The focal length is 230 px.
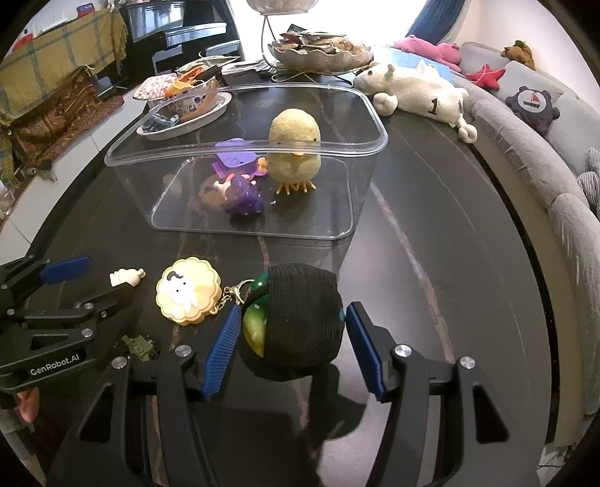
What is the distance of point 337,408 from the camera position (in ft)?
0.398

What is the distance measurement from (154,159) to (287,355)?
0.149 meters

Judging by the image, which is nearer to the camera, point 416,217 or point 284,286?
point 284,286

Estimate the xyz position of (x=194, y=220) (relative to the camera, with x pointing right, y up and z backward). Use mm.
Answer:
(-91, 22, -198)

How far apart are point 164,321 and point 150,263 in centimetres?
6.3

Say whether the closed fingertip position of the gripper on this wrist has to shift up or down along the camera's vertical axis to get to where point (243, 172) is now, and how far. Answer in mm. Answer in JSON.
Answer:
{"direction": "up", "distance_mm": 84}

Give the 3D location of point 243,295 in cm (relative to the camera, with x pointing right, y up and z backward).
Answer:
(-3.8, -3.9, -17.1)

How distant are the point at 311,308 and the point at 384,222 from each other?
14.0 centimetres

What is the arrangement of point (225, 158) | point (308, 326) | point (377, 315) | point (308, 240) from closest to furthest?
point (308, 326), point (225, 158), point (377, 315), point (308, 240)

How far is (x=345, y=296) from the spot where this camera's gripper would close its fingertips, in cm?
5.7

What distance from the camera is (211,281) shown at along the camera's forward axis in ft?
0.548

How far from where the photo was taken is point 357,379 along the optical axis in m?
0.133

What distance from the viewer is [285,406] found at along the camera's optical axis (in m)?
0.124

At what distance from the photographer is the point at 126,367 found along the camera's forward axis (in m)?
0.057

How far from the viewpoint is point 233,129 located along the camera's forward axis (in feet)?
0.840

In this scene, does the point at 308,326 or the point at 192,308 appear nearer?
the point at 308,326

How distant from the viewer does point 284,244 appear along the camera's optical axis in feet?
0.658

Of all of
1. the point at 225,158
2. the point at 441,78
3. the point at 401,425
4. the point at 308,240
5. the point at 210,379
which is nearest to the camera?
the point at 401,425

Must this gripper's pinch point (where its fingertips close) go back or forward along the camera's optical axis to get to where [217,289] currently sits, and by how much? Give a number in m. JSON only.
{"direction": "forward", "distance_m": 0.035}

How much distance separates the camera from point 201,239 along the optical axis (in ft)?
0.671

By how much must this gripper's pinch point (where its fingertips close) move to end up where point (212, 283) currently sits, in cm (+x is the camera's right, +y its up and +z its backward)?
(-6.3, 0.6, -3.7)

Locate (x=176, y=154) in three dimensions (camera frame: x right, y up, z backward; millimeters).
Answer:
(-76, 58, -127)

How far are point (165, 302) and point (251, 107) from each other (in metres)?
0.223

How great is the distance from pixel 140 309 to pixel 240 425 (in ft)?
0.413

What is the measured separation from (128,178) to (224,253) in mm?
111

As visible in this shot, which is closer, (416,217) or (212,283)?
(212,283)

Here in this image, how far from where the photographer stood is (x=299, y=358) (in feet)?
0.363
